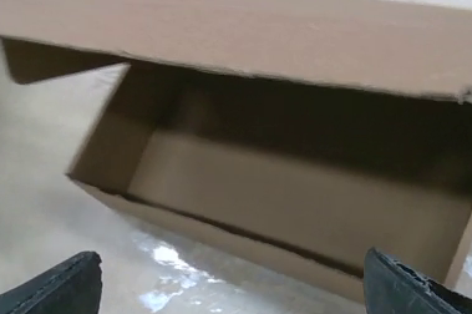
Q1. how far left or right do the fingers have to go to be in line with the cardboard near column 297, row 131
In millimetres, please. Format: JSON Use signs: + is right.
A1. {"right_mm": 49}

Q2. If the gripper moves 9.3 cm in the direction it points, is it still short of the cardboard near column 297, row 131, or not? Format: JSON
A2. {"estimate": true}

